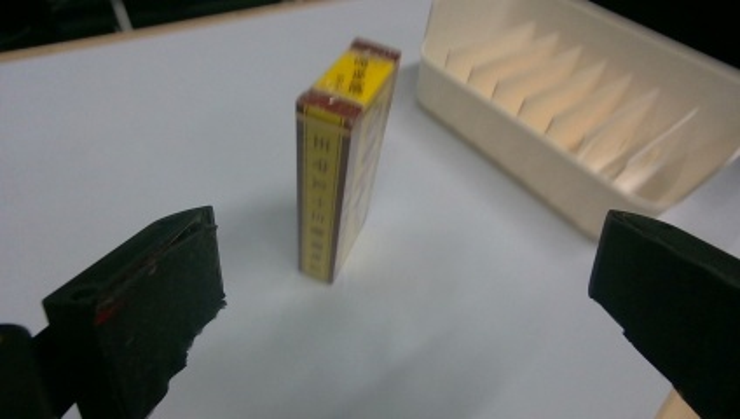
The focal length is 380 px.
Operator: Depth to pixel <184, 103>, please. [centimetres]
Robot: 32.5
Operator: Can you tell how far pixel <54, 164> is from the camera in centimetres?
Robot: 26.4
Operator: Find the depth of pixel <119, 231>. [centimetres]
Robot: 23.5
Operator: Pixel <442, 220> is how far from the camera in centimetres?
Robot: 27.2
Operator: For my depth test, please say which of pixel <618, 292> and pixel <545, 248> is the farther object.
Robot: pixel <545, 248>
